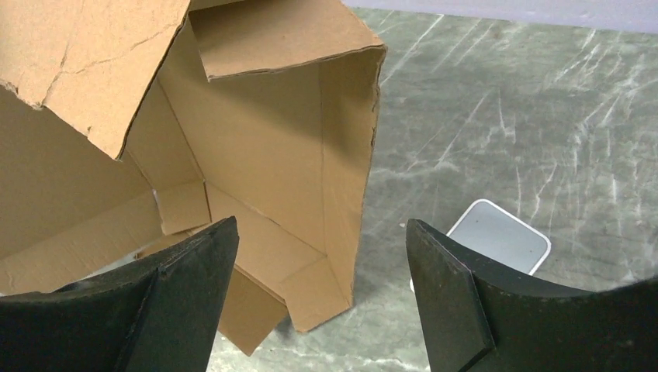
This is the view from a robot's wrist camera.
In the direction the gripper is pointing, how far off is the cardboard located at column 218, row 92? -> Close to 13.7 centimetres.
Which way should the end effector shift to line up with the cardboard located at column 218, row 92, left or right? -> Left, that's it.
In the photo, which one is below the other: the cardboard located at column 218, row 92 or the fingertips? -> The fingertips appear below the cardboard located at column 218, row 92 in the photo.
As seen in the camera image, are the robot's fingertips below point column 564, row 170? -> Yes.
